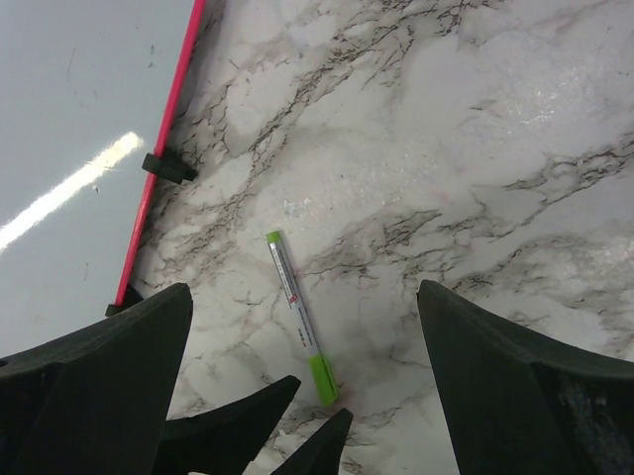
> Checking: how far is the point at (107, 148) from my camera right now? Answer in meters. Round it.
Approx. 0.30 m.
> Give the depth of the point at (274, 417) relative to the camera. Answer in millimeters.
Approx. 277 mm.
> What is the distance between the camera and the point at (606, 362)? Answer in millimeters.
Approx. 77 mm.
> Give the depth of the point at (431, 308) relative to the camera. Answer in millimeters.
Approx. 131 mm.
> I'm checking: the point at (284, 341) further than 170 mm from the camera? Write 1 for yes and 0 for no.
1
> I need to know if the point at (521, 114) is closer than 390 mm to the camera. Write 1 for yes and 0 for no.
1
